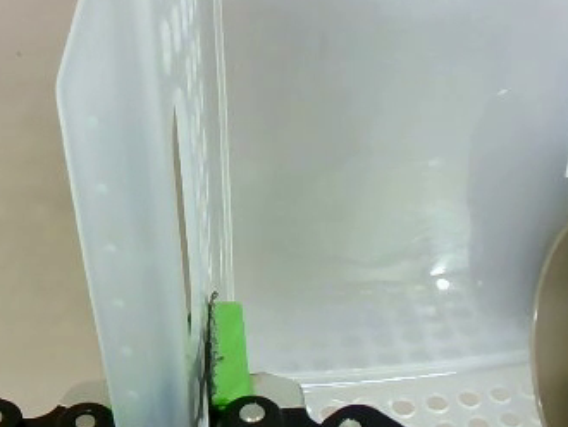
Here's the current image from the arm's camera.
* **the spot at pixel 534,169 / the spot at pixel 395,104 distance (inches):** 2.1
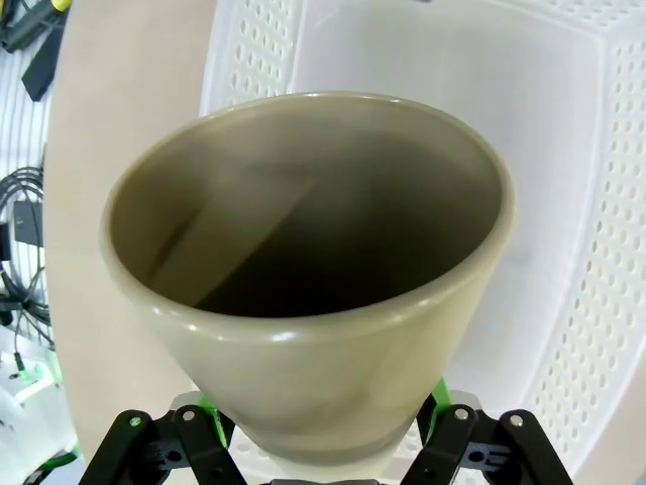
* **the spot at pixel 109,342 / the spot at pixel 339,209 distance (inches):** 9.1
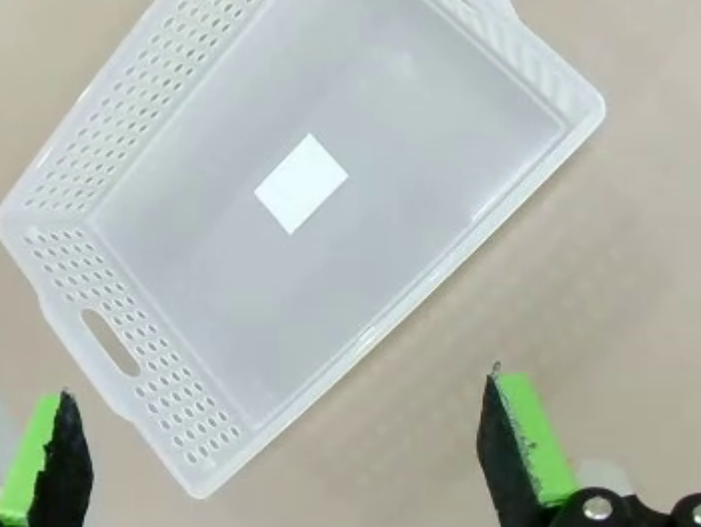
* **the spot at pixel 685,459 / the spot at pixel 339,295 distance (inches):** 8.8
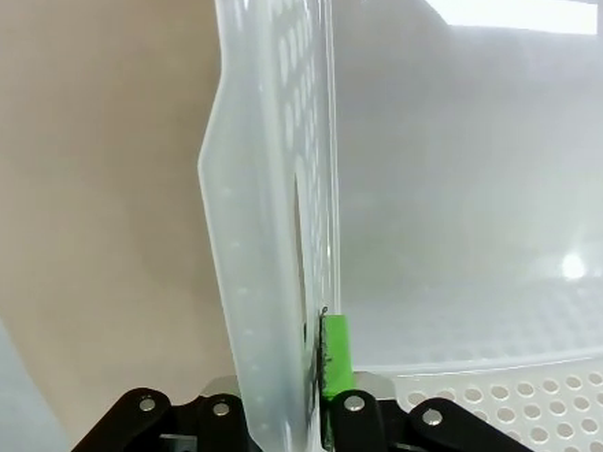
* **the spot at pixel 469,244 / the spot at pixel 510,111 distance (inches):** 2.0
